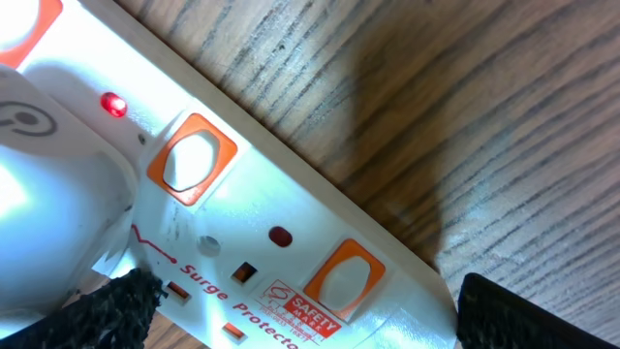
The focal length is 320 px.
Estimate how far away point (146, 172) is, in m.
0.082
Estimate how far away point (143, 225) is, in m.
0.088
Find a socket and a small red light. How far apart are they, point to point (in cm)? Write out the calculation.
Socket: pixel (290, 241), depth ≈ 8.7 cm
Small red light: pixel (114, 103), depth ≈ 7.9 cm
Gap across the image ≈ 5.7 cm
Depth gap = 8.7 - 7.9 = 0.8 cm
Straight-line distance = √(gap across the image² + depth gap²) = √(5.7² + 0.8²) = 5.8 cm
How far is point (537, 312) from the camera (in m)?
0.068
